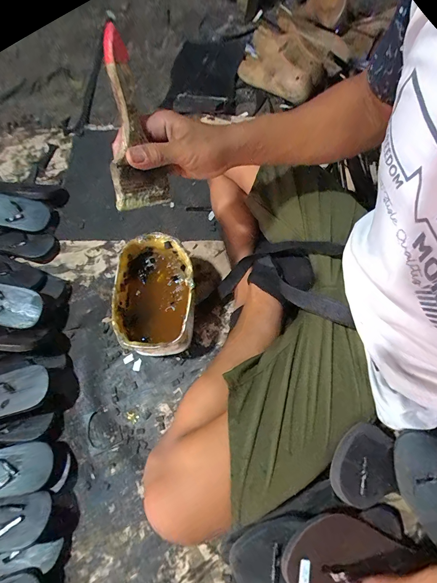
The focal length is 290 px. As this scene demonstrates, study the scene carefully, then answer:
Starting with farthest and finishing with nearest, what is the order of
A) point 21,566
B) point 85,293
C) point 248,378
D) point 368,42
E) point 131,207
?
point 368,42
point 85,293
point 21,566
point 248,378
point 131,207

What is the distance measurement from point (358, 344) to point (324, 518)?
224 millimetres

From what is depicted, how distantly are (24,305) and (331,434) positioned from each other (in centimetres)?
53.6

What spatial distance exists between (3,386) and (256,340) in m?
0.419

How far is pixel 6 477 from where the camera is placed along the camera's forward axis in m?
0.445

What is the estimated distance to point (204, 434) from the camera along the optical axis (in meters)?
0.353

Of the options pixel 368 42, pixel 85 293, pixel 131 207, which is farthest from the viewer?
pixel 368 42

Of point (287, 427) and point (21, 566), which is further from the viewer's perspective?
point (21, 566)

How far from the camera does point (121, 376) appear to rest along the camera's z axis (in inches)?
22.04

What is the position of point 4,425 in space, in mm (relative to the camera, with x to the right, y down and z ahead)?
(-357, 224, 490)

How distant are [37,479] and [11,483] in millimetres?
33

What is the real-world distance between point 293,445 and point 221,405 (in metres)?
0.098

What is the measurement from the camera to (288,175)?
0.487 m

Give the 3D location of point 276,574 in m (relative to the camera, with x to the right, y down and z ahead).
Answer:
(0.069, 0.337, 0.350)

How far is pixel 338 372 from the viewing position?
0.387 m

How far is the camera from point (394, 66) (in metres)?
0.296

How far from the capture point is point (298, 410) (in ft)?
1.185

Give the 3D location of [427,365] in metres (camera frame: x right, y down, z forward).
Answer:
(0.224, 0.080, 0.316)

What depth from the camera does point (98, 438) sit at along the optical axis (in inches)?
20.20

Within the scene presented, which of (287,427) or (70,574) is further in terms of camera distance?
(70,574)

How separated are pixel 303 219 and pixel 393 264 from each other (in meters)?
0.223

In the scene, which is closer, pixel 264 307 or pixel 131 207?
pixel 131 207

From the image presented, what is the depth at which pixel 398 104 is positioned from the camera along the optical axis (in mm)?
247
